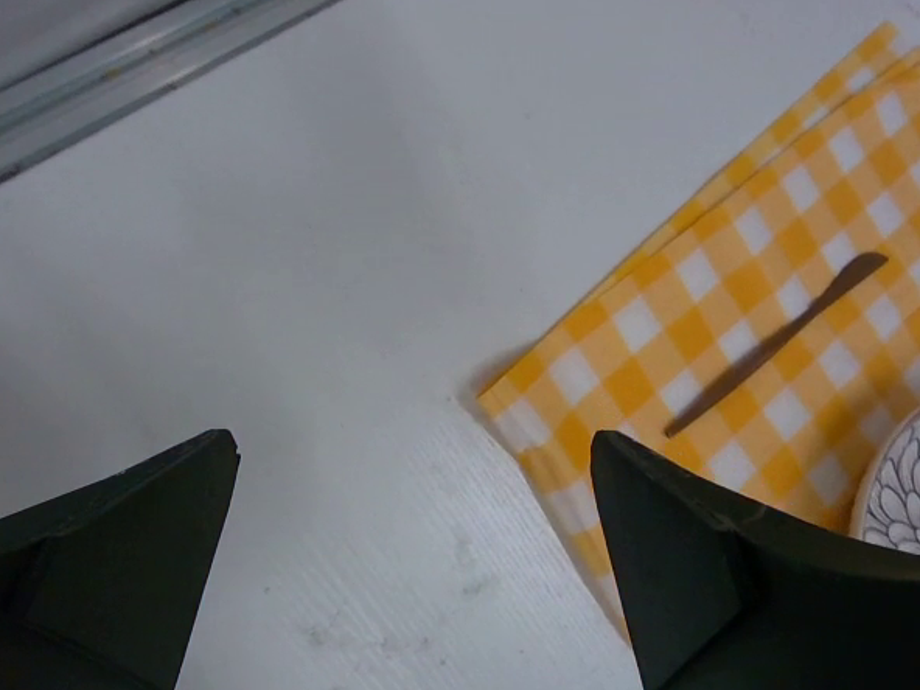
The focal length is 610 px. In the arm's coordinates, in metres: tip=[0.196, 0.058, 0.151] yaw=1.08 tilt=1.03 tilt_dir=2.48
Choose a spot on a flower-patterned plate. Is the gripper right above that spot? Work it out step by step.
Flower-patterned plate: pixel (895, 512)
Going straight down, the gripper lands at: (348, 446)
Offset right in the picture ≈ 0.335 m
Offset up in the picture ≈ -0.041 m
Picture right, in the arm's axes = (cos(yaw), sin(yaw)) = (cos(1.08), sin(1.08)) = (0.471, 0.882)
Picture up, in the arm's axes = (-sin(yaw), cos(yaw)) = (-0.882, 0.471)
Move = offset right · picture right + offset up · picture up = 0.335 · (0.471, 0.882) + (-0.041) · (-0.882, 0.471) = (0.194, 0.276) m
New position = tip + move = (0.196, 0.058) + (0.194, 0.276) = (0.390, 0.334) m
Length of the move = √(0.194² + 0.276²) = 0.337 m
Lined up (within 0.02 m)? 0.337 ≥ 0.02, so no
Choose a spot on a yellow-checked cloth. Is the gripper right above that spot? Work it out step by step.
Yellow-checked cloth: pixel (847, 185)
Going straight down, the gripper lands at: (348, 446)
Offset right in the picture ≈ 0.319 m
Offset up in the picture ≈ 0.167 m
Picture right, in the arm's axes = (cos(yaw), sin(yaw)) = (cos(1.08), sin(1.08)) = (0.471, 0.882)
Picture up, in the arm's axes = (-sin(yaw), cos(yaw)) = (-0.882, 0.471)
Move = offset right · picture right + offset up · picture up = 0.319 · (0.471, 0.882) + 0.167 · (-0.882, 0.471) = (0.003, 0.360) m
New position = tip + move = (0.196, 0.058) + (0.003, 0.360) = (0.199, 0.418) m
Length of the move = √(0.003² + 0.360²) = 0.360 m
Lined up (within 0.02 m)? 0.360 ≥ 0.02, so no
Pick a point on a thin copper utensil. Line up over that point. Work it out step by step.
Thin copper utensil: pixel (864, 263)
Going straight down, the gripper lands at: (348, 446)
Offset right in the picture ≈ 0.329 m
Offset up in the picture ≈ 0.117 m
Picture right, in the arm's axes = (cos(yaw), sin(yaw)) = (cos(1.08), sin(1.08)) = (0.471, 0.882)
Picture up, in the arm's axes = (-sin(yaw), cos(yaw)) = (-0.882, 0.471)
Move = offset right · picture right + offset up · picture up = 0.329 · (0.471, 0.882) + 0.117 · (-0.882, 0.471) = (0.052, 0.345) m
New position = tip + move = (0.196, 0.058) + (0.052, 0.345) = (0.248, 0.403) m
Length of the move = √(0.052² + 0.345²) = 0.349 m
Lined up to begin with (within 0.02 m)? 0.349 ≥ 0.02, so no
